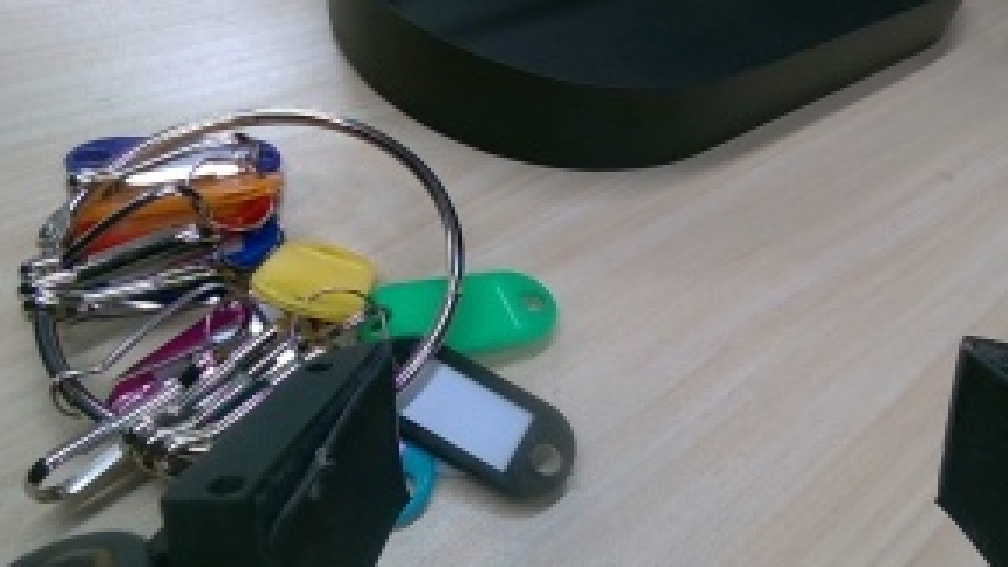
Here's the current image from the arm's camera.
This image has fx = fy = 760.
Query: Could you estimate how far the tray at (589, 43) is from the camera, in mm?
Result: About 265 mm from the camera.
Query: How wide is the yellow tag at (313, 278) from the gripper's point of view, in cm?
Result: Around 2.3 cm, I'd say.
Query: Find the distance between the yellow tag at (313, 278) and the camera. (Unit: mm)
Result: 166 mm.
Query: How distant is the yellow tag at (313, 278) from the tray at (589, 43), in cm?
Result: Best guess: 14.6 cm.
